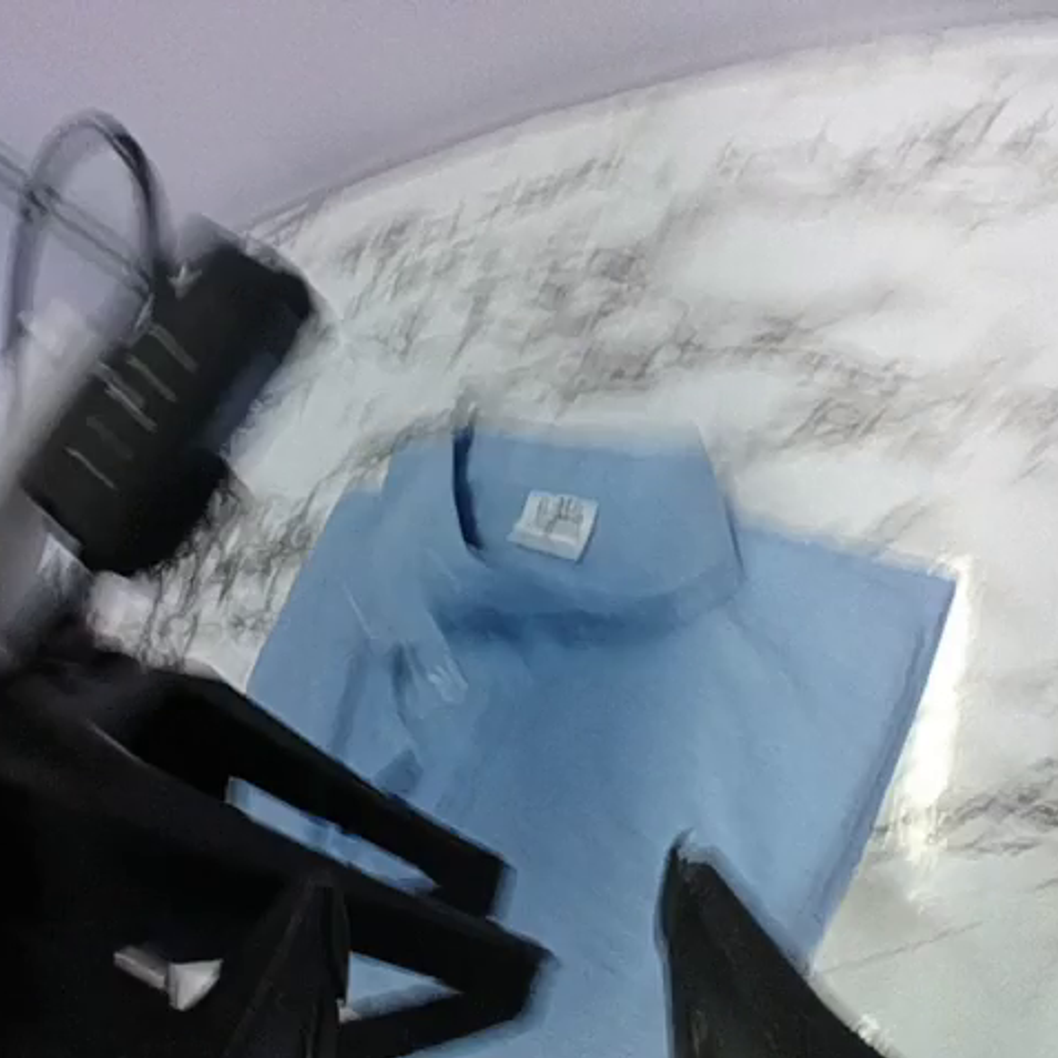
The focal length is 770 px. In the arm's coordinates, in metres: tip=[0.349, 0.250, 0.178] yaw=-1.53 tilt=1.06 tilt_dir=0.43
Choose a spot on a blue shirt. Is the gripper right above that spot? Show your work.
Blue shirt: at (708, 677)
Spot straight below the gripper: (780, 885)
Gap right in the image ≈ -0.017 m
Gap up in the image ≈ 0.076 m
Image right, in the arm's axes = (cos(yaw), sin(yaw)) = (cos(-1.53), sin(-1.53)) = (0.041, -0.999)
Image up, in the arm's axes = (-sin(yaw), cos(yaw)) = (0.999, 0.041)
Move = gap right × image right + gap up × image up = -0.017 × (0.041, -0.999) + 0.076 × (0.999, 0.041) = (0.075, 0.020) m
Target = tip + move = (0.349, 0.250) + (0.075, 0.020) = (0.424, 0.270) m
Distance to move = √(0.075² + 0.020²) = 0.078 m
Lined up (within 0.02 m)? 0.078 ≥ 0.02, so no
